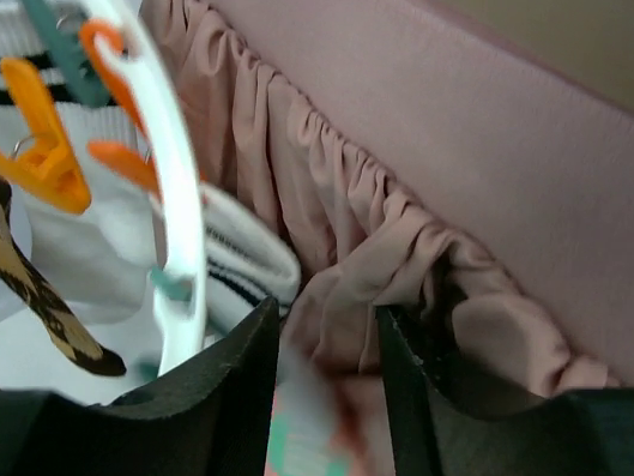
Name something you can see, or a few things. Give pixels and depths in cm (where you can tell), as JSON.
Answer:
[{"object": "striped white sock", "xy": [71, 242]}, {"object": "dusty-pink skirt", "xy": [454, 196], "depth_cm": 10.9}]

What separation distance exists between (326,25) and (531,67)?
5.8 cm

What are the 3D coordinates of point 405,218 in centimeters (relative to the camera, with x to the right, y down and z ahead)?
(2.2, -0.5, 11.7)

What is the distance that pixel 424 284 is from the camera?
118 mm

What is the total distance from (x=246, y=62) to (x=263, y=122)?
0.019m

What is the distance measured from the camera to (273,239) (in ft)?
0.537

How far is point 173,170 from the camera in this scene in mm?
133

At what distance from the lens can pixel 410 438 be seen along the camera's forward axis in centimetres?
8.8

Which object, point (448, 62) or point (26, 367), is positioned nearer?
point (448, 62)

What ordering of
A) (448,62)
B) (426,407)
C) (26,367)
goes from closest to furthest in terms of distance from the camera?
(426,407) → (448,62) → (26,367)

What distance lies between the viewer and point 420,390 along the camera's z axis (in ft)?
0.261

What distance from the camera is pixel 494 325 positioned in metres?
0.100

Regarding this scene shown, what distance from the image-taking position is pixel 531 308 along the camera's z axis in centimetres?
9.6

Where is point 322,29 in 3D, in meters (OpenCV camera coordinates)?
(0.002, -0.055, 0.123)

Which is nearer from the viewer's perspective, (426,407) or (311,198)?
(426,407)

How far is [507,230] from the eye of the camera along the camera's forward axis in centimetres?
10.1

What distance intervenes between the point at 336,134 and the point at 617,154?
7.3cm

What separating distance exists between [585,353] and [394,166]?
0.062 m
